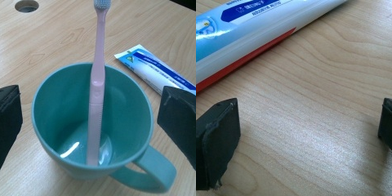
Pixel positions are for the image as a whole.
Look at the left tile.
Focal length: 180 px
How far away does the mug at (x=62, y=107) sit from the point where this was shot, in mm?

approximately 173 mm

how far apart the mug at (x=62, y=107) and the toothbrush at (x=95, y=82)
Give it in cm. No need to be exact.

approximately 5 cm

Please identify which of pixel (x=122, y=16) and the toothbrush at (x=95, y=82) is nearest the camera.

the toothbrush at (x=95, y=82)

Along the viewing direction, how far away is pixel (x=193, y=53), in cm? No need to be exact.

approximately 33 cm

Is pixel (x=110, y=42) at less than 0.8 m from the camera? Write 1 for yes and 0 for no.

1

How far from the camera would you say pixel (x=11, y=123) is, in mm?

approximately 85 mm

